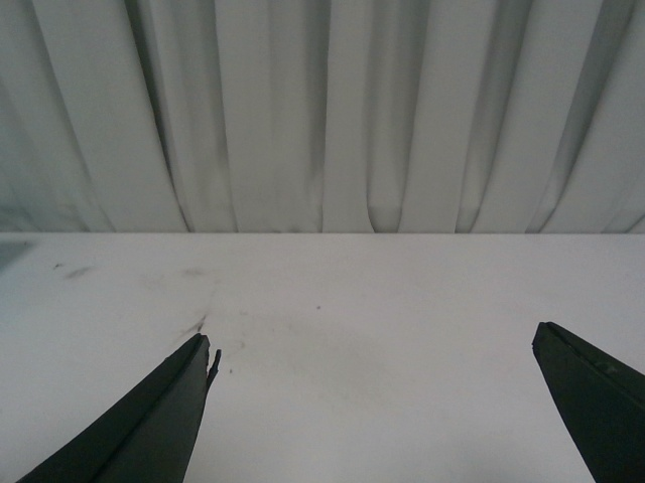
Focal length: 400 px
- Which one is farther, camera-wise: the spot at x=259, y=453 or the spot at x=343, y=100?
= spot at x=343, y=100
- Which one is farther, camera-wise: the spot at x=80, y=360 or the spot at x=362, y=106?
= spot at x=362, y=106
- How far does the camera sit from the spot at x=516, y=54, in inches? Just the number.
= 19.8
